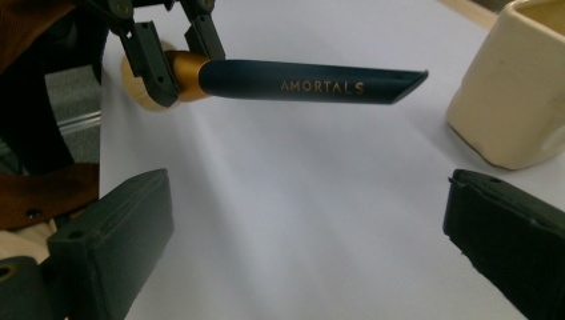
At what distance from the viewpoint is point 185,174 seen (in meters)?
0.25

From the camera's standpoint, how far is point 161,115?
29.3cm

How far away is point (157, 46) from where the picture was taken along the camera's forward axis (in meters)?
0.14

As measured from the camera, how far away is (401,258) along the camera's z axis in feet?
0.65

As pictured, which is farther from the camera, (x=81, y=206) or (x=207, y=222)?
(x=81, y=206)

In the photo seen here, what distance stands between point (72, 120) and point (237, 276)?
1.27 meters

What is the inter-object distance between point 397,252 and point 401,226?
0.02 m

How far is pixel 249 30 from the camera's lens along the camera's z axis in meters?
0.40

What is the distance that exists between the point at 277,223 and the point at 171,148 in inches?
4.87

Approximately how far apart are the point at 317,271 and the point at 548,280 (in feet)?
0.48

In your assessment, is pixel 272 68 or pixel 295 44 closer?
pixel 272 68

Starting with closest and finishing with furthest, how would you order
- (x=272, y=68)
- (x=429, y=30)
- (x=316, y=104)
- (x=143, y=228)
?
1. (x=143, y=228)
2. (x=272, y=68)
3. (x=316, y=104)
4. (x=429, y=30)

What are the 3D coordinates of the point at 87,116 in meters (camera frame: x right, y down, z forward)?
(-0.783, -0.172, 1.155)

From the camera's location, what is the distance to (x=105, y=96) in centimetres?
31.4

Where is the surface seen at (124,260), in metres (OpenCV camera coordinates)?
(-0.035, 0.023, 0.065)

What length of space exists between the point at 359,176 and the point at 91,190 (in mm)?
341

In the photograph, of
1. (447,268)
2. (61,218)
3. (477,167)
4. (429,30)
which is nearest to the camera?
(447,268)

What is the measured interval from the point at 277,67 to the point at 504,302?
0.20 m

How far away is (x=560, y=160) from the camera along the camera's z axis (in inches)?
9.71

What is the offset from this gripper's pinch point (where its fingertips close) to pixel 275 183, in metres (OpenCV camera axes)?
(-0.015, 0.013, 0.127)

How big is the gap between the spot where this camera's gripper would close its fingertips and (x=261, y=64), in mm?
48

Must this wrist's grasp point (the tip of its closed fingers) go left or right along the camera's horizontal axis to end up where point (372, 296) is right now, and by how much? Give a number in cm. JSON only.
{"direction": "right", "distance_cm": 4.9}

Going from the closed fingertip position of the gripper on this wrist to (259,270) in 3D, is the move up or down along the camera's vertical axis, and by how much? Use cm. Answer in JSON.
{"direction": "down", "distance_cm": 6.8}

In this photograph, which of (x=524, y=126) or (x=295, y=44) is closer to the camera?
(x=524, y=126)

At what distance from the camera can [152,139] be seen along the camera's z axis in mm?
273

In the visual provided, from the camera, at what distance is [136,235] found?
0.227 feet

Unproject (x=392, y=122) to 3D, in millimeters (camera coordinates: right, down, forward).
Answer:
(107, -36, 280)
